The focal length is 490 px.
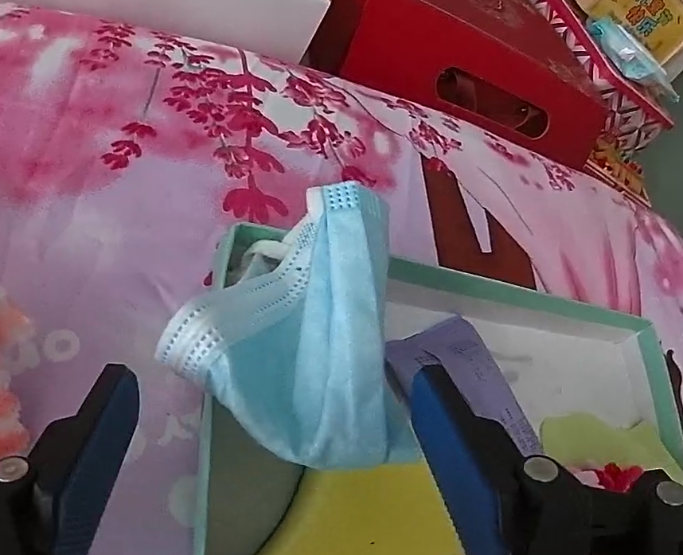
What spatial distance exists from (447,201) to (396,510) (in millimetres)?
194

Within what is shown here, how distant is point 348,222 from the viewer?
0.150m

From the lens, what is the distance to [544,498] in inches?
2.87

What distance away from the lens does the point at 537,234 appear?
0.321 metres

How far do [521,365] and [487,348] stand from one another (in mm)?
26

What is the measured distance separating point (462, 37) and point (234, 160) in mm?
267

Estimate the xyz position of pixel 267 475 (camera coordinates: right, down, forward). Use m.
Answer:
(-0.025, 0.071, 0.163)

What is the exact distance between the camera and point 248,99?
0.828ft

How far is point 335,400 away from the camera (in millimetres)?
121

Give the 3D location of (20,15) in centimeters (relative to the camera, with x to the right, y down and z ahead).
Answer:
(-18.2, -15.3, 20.9)

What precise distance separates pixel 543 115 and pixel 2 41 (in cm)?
48.0

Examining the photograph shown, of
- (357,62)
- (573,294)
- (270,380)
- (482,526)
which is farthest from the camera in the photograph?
(357,62)

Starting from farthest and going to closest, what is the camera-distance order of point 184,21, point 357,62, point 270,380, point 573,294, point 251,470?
point 357,62
point 573,294
point 184,21
point 251,470
point 270,380

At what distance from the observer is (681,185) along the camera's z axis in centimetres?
109.3

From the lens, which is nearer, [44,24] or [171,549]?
[171,549]

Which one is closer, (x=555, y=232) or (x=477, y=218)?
(x=477, y=218)

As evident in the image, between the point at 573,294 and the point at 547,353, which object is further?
the point at 573,294

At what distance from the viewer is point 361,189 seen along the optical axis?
159mm

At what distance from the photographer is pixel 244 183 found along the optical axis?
0.735ft

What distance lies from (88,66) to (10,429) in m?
0.187

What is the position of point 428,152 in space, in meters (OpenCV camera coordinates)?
(0.058, -0.079, 0.306)

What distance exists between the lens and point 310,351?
0.129 metres

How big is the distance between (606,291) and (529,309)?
13.1 centimetres
